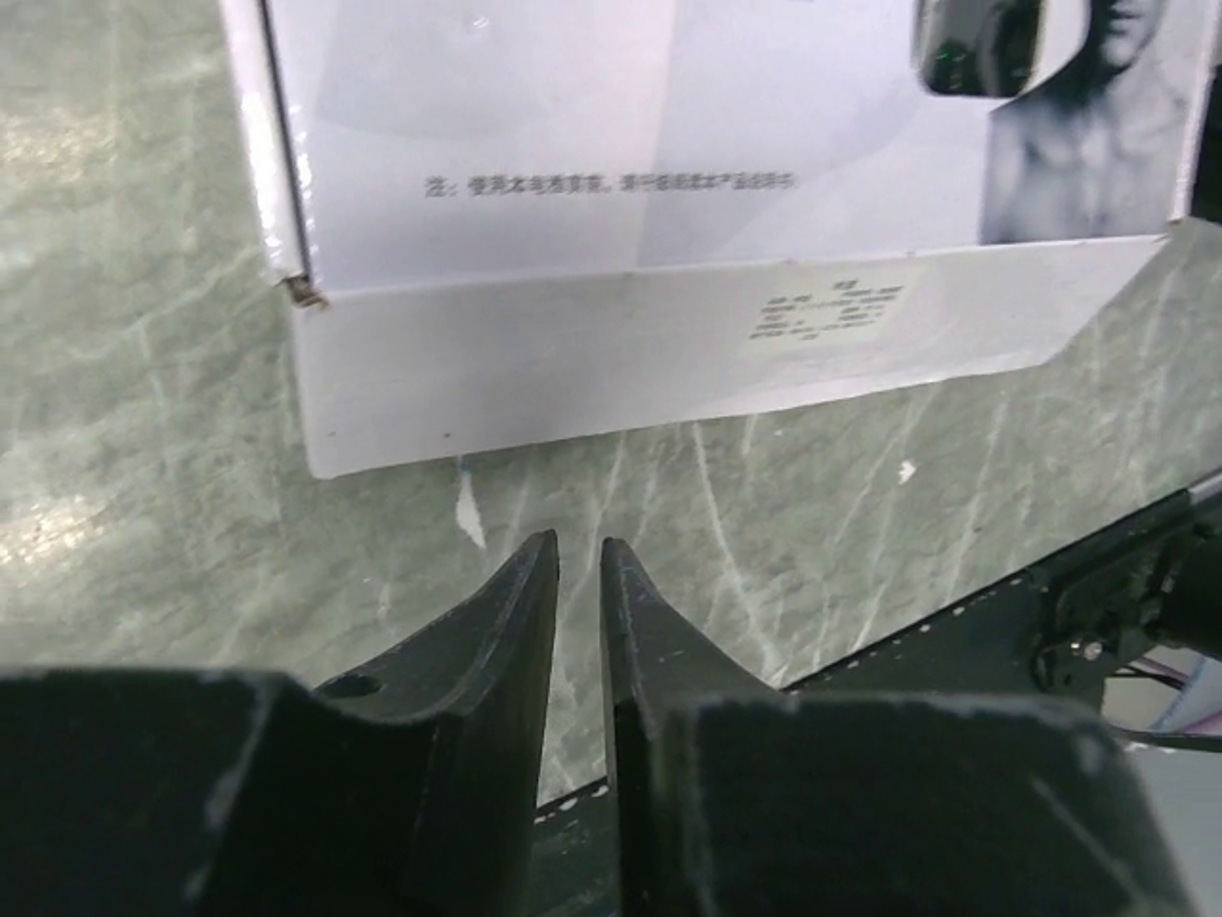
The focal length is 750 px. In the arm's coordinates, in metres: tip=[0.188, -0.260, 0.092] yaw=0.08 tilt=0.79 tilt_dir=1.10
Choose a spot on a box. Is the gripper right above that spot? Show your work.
Box: at (554, 218)
Where the gripper would land: (462, 465)
Gap right in the image ≈ 0.002 m
Gap up in the image ≈ 0.064 m
Image right, in the arm's axes = (cos(yaw), sin(yaw)) = (cos(0.08), sin(0.08)) = (0.997, 0.080)
Image up, in the arm's axes = (-sin(yaw), cos(yaw)) = (-0.080, 0.997)
Move = gap right × image right + gap up × image up = 0.002 × (0.997, 0.080) + 0.064 × (-0.080, 0.997) = (-0.003, 0.064) m
Goal = tip + move = (0.188, -0.260) + (-0.003, 0.064) = (0.185, -0.196) m
Length of the move = √((-0.003)² + 0.064²) = 0.064 m
Lined up (within 0.02 m)? 0.064 ≥ 0.02, so no
